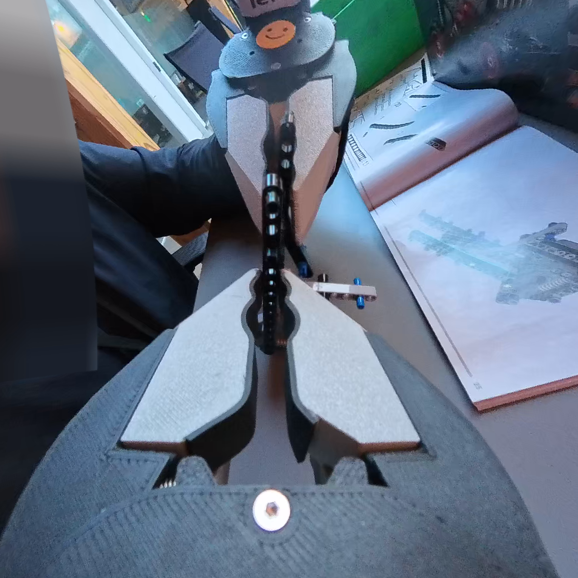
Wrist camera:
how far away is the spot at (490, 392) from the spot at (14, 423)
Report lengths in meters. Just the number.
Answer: 0.353
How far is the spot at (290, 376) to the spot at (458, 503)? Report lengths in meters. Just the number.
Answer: 0.041
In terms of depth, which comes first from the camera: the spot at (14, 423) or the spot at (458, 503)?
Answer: spot at (458, 503)
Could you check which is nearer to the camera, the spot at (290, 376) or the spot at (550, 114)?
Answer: spot at (290, 376)
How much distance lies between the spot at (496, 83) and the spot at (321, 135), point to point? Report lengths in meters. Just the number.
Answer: 0.215
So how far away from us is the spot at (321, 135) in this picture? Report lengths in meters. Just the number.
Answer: 0.169
